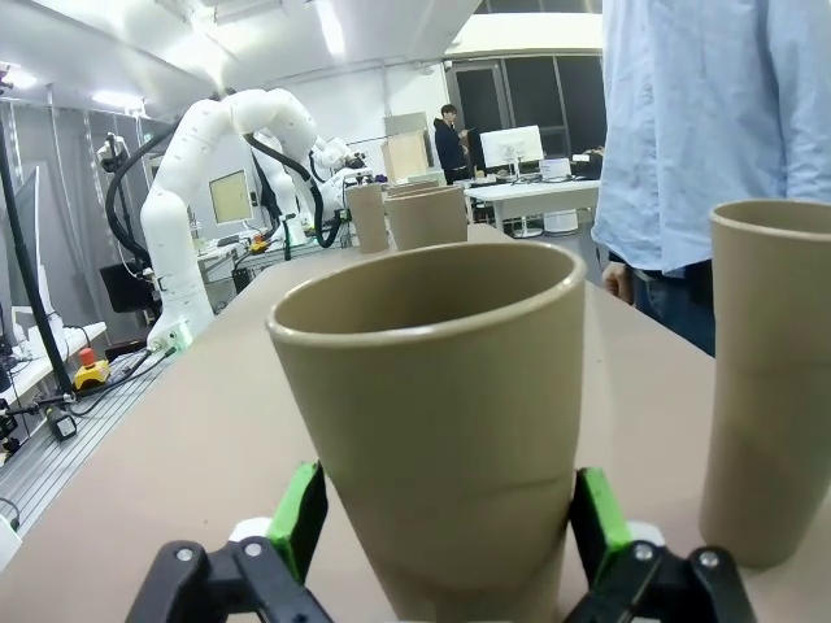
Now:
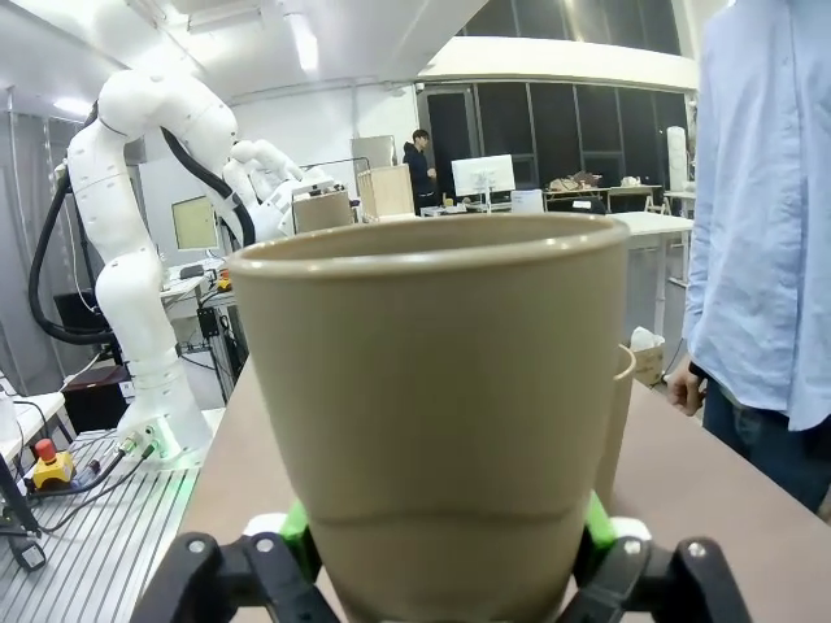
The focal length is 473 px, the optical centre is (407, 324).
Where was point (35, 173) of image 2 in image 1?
[78, 162]
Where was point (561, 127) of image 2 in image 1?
[588, 98]
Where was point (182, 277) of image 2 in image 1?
[219, 245]
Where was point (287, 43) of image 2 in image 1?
[313, 28]
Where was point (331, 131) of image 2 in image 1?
[364, 110]
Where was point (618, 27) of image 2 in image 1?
out of view
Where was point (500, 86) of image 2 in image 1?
[527, 60]
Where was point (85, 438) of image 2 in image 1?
[122, 357]
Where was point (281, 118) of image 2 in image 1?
[314, 100]
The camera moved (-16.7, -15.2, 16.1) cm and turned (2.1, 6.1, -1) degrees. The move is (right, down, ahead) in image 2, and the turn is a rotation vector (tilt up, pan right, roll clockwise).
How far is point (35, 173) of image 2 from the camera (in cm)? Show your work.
Same point in image 1: (78, 162)
Lens distortion: too large to triangulate
Depth by eye ≈ 333.3 cm
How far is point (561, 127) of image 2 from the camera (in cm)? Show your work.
Same point in image 1: (588, 98)
Lens distortion: too large to triangulate
Depth by eye ≈ 524.7 cm
